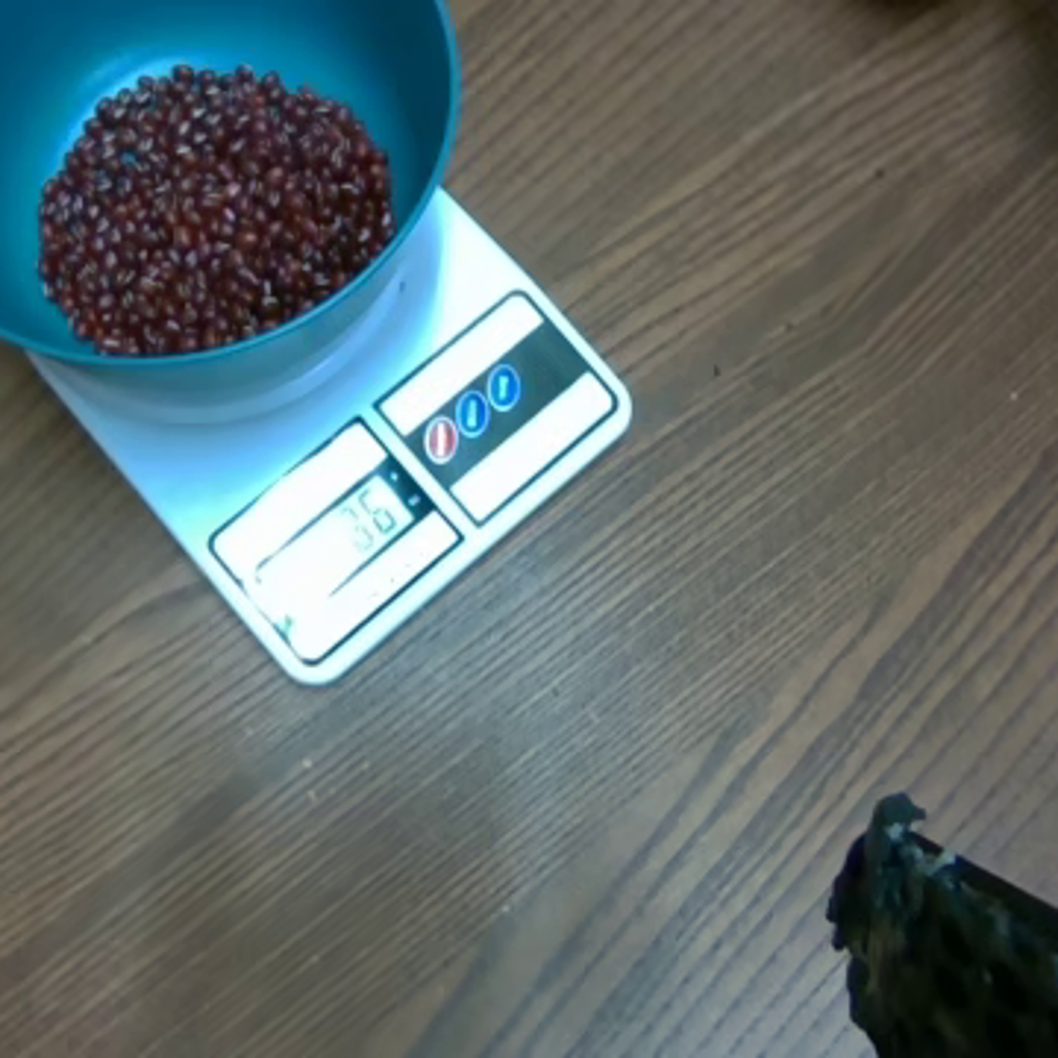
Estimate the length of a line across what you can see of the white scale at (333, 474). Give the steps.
Actual size ≈ 15.2 cm
Opposite edges: (171, 529), (504, 254)
Size in pixels = √((504 − 171)² + (529 − 254)²) = 432 px
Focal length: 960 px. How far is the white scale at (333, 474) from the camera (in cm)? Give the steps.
Distance = focal length × actual size ÷ size in pixels = 960 × 15.2 ÷ 432 = 33.8 cm
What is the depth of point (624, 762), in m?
0.323
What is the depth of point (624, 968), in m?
0.309
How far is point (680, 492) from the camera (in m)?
0.343
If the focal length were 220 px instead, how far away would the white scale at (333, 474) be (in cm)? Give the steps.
Distance = focal length × actual size ÷ size in pixels = 220 × 15.2 ÷ 432 = 7.7 cm
